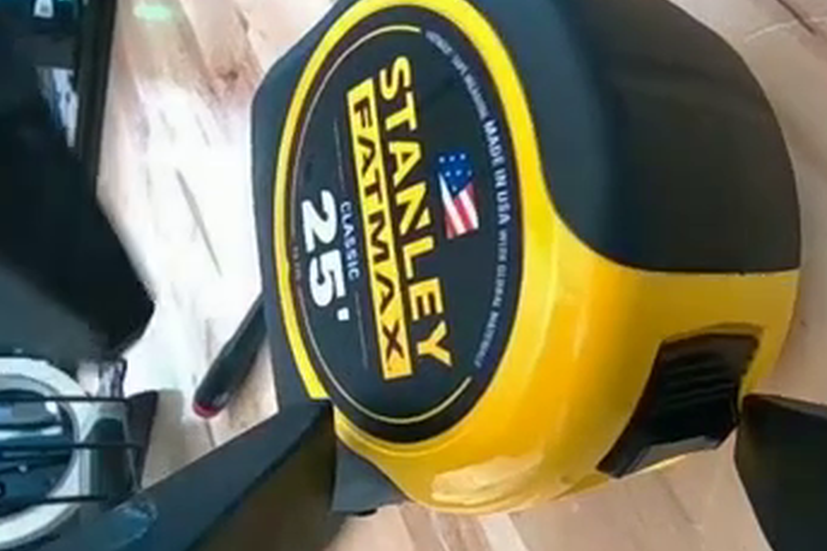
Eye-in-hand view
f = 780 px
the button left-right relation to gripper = right
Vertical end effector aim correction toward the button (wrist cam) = up
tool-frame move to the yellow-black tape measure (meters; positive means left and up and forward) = [0.008, 0.033, -0.010]
